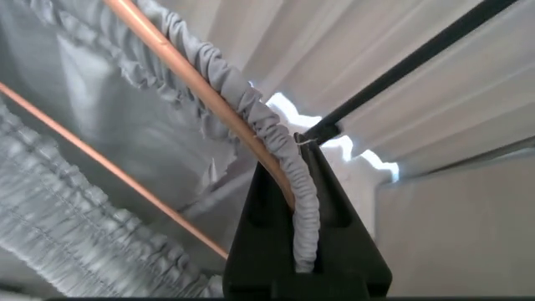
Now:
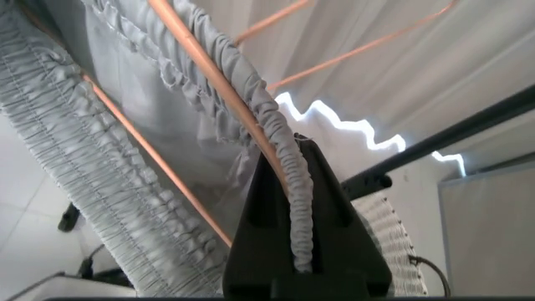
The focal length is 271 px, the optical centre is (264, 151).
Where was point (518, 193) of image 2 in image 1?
[438, 195]
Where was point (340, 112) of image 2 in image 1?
[299, 106]
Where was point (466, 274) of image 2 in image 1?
[392, 266]
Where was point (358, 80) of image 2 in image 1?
[317, 77]
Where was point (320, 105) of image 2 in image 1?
[280, 98]
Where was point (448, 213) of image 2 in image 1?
[381, 213]
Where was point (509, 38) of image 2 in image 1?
[440, 55]
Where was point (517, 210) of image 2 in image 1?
[436, 209]
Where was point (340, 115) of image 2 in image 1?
[298, 109]
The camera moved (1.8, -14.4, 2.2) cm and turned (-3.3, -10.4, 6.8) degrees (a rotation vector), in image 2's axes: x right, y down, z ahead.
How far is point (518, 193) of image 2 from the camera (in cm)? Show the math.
Match in image 1: (438, 195)
Lens distortion: too large to triangulate
Depth by eye ≈ 109.0 cm
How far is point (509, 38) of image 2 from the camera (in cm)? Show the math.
Match in image 1: (440, 55)
Lens distortion: too large to triangulate
Depth by eye ≈ 79.2 cm
